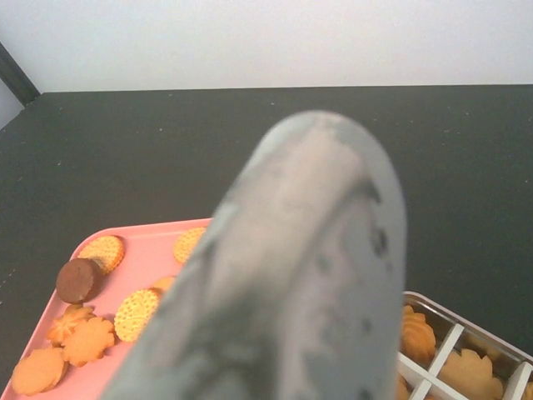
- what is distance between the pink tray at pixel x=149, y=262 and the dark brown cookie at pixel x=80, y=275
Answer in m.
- ~0.063 m.
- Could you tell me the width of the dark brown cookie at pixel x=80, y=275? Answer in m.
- ~0.045 m.
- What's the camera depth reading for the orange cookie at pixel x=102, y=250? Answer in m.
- ~0.382 m.
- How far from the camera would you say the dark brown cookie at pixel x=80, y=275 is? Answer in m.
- ~0.347 m.
